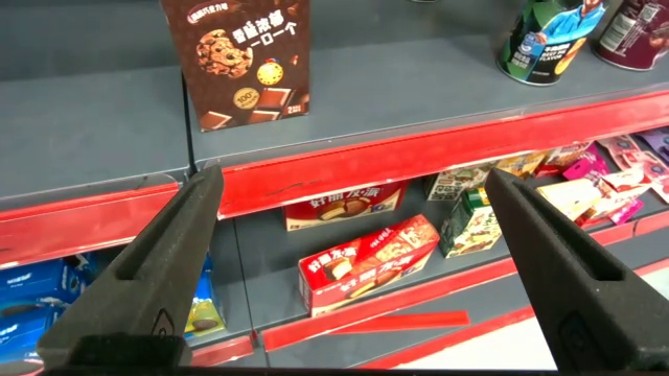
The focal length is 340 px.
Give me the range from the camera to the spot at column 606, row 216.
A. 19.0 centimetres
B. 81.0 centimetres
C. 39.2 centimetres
B
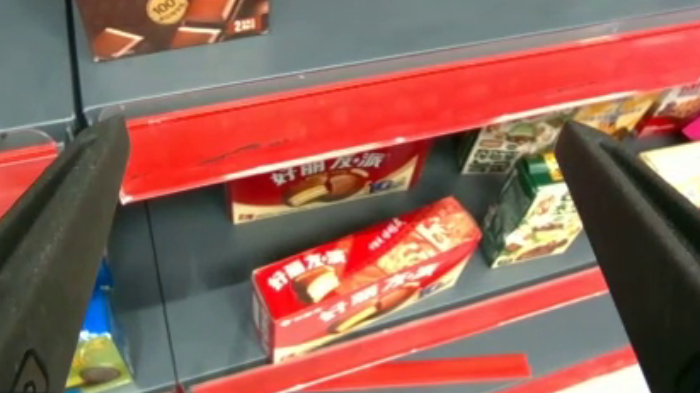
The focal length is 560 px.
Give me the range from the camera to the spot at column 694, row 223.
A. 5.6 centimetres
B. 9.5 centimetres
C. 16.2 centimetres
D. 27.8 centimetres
B
